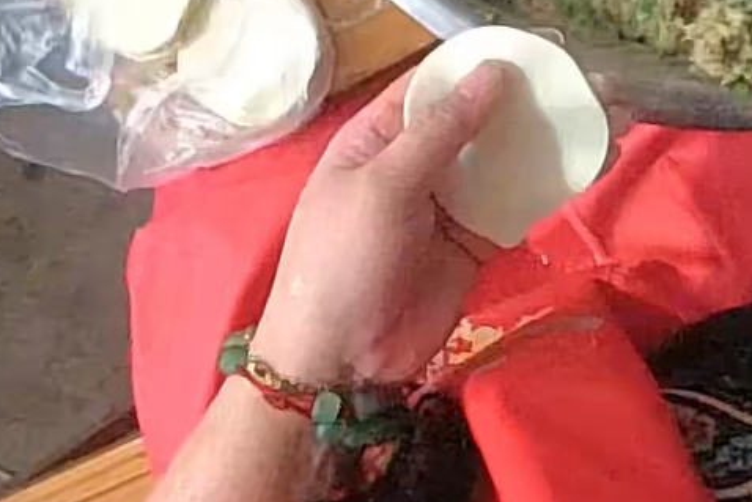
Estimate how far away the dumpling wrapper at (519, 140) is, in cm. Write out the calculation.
Edge pixels: (447, 39), (560, 210)
Actual size ~ 7.5 cm
Apparent size = sqrt((560 - 447)**2 + (210 - 39)**2) = 205 px
Focal length ~ 900 px
Depth = focal length * actual size / apparent size = 900 * 7.5 / 205 = 32.9 cm
